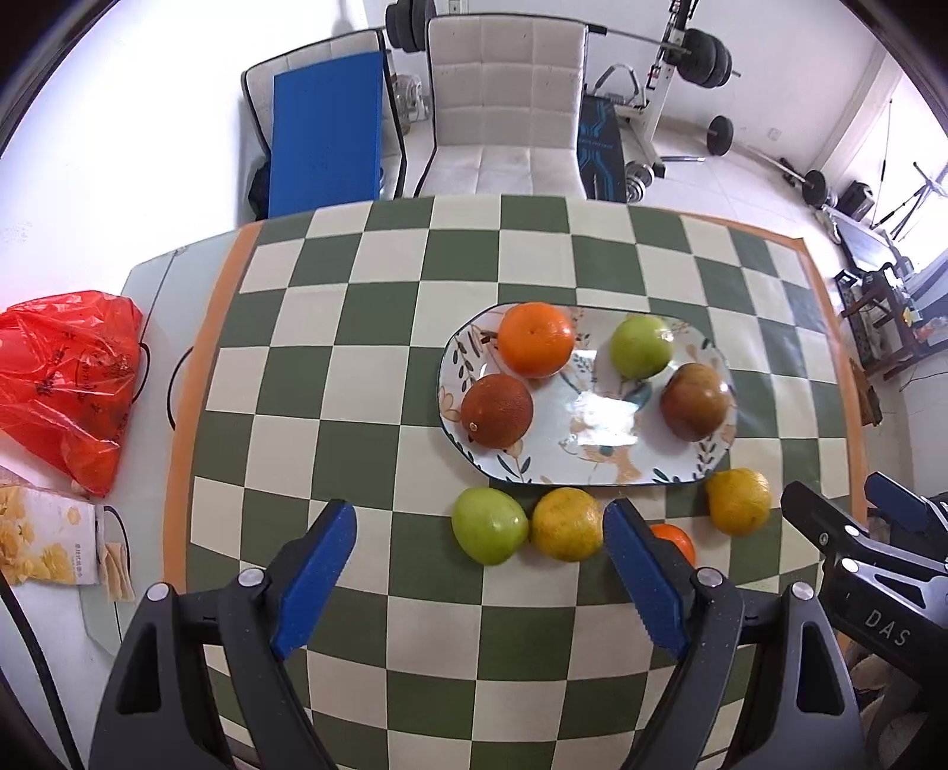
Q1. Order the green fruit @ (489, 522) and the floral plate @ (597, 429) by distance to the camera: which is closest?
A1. the green fruit

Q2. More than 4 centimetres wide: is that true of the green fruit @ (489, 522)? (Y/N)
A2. Y

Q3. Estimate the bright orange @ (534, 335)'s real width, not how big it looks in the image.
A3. 6.0 centimetres

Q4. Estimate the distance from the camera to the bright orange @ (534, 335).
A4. 26.9 centimetres

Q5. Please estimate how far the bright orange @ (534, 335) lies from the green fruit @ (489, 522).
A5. 14.1 centimetres

